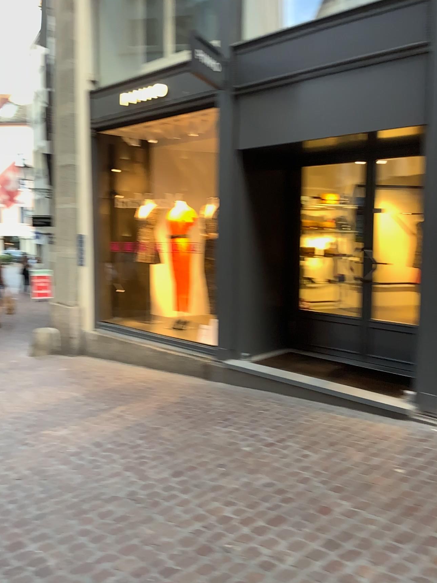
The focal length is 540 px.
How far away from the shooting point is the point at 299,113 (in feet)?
16.1

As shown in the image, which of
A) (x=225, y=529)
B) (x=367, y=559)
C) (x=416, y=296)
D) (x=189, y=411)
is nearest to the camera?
(x=367, y=559)

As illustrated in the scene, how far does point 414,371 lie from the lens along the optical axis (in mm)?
4283

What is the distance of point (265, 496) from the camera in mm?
3086

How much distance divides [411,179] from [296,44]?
1718 millimetres

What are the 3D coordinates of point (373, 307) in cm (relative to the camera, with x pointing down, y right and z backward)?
(13, 131, -461)

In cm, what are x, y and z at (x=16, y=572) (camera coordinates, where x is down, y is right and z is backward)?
(124, -90, -247)

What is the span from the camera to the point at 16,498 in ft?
10.6

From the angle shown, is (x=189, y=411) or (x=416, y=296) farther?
(x=189, y=411)

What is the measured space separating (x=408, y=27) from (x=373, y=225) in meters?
1.55

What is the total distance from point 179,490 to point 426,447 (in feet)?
5.52

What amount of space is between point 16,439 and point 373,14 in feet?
14.3

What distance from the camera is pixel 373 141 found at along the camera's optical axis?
442 cm

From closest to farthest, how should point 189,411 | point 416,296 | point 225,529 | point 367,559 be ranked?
point 367,559
point 225,529
point 416,296
point 189,411

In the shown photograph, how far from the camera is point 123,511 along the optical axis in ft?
9.84

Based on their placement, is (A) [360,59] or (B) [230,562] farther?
(A) [360,59]

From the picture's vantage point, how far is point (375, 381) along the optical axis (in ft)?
15.7

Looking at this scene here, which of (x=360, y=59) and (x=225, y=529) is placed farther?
(x=360, y=59)

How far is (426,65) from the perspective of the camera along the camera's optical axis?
3.97 metres

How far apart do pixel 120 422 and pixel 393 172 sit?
2994 mm

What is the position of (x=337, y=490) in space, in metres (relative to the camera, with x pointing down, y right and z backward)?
(1.12, 0.67, -3.09)

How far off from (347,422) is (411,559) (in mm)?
1843

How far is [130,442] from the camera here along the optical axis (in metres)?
4.04
